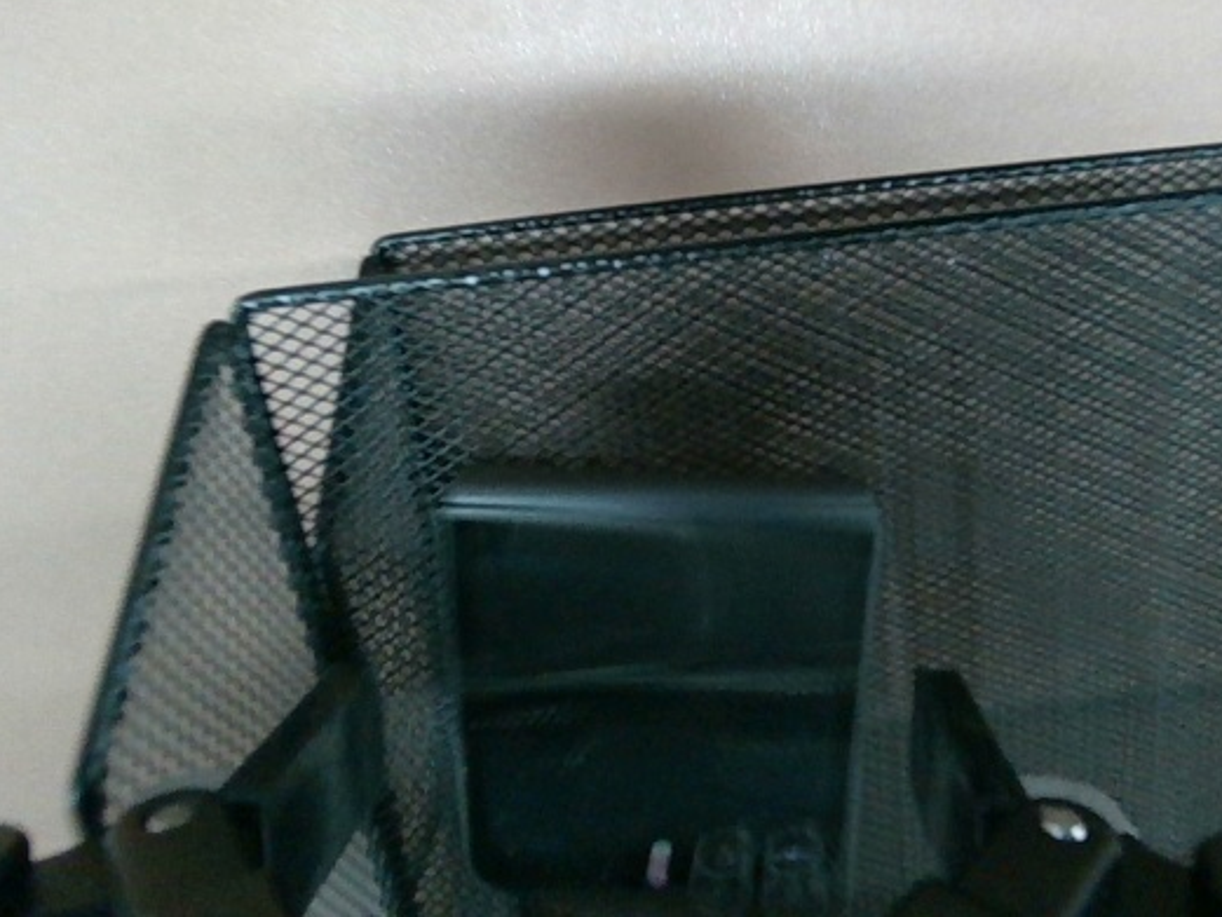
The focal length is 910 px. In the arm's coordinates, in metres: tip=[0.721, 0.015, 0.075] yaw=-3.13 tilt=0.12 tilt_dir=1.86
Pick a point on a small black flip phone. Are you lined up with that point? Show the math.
Small black flip phone: pixel (660, 660)
Where the gripper would land: (654, 680)
Offset right in the picture ≈ 0.001 m
Offset up in the picture ≈ 0.004 m
Picture right, in the arm's axes = (cos(yaw), sin(yaw)) = (cos(-3.13), sin(-3.13)) = (-1.000, -0.012)
Picture up, in the arm's axes = (-sin(yaw), cos(yaw)) = (0.012, -1.000)
Move = offset right × picture right + offset up × picture up = 0.001 × (-1.000, -0.012) + 0.004 × (0.012, -1.000) = (-0.001, -0.004) m
New position = tip + move = (0.721, 0.015) + (-0.001, -0.004) = (0.720, 0.011) m
Length of the move = √((-0.001)² + (-0.004)²) = 0.004 m
Lined up (within 0.02 m)? 0.004 < 0.02, so yes
